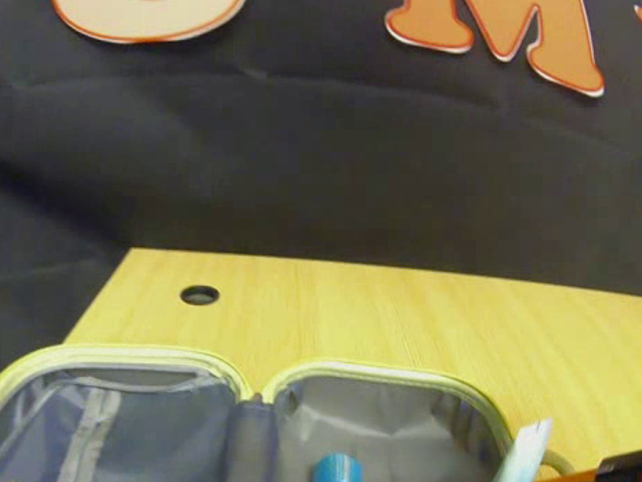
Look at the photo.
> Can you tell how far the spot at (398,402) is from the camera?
Depth: 0.392 m.
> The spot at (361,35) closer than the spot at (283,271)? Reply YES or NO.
YES
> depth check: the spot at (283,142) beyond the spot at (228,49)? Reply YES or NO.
YES
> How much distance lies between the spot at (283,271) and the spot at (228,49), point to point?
0.371 m or so.
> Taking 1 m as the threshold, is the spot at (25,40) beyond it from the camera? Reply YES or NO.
NO
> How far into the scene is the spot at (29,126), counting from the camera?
Around 0.521 m.
